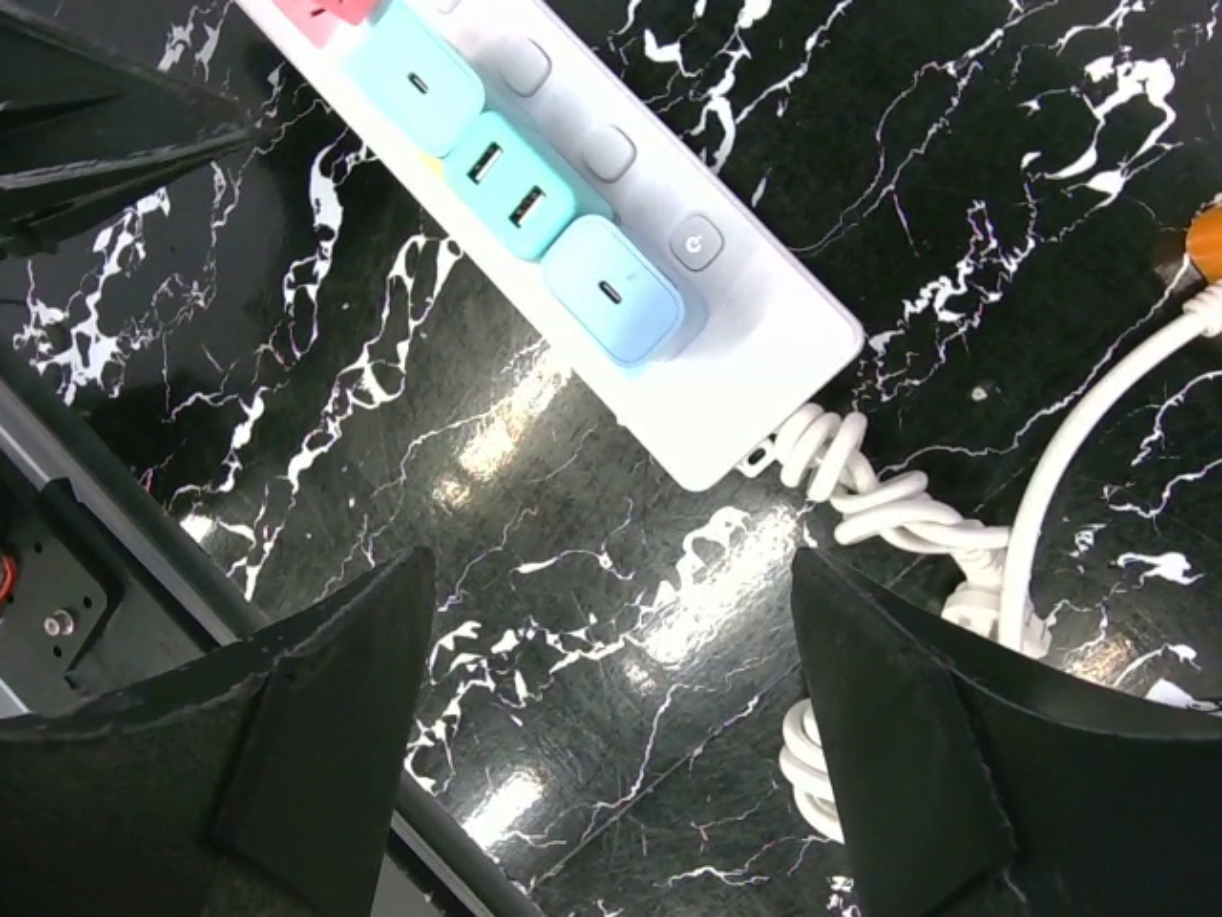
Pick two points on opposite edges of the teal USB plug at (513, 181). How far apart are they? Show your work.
Real size ≈ 4.0 cm
Endpoints: (466, 134), (562, 230)
Size in the image = √((562 − 466)² + (230 − 134)²) = 136 px
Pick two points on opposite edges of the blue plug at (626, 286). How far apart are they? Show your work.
Real size ≈ 2.5 cm
Endpoints: (589, 331), (649, 261)
Size in the image = √((649 − 589)² + (331 − 261)²) = 92 px
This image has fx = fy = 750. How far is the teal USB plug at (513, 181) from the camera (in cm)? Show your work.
Distance = focal length × real size / size in the image = 750 × 4.0 / 136 = 22.1 cm
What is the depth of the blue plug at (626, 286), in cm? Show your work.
Distance = focal length × real size / size in the image = 750 × 2.5 / 92 = 20.4 cm
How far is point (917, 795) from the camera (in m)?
0.09
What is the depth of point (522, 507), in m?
0.31
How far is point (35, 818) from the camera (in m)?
0.05
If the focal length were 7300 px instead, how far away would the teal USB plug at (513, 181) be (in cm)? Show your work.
Distance = focal length × real size / size in the image = 7300 × 4.0 / 136 = 214.7 cm
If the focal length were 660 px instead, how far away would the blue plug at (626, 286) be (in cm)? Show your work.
Distance = focal length × real size / size in the image = 660 × 2.5 / 92 = 17.9 cm
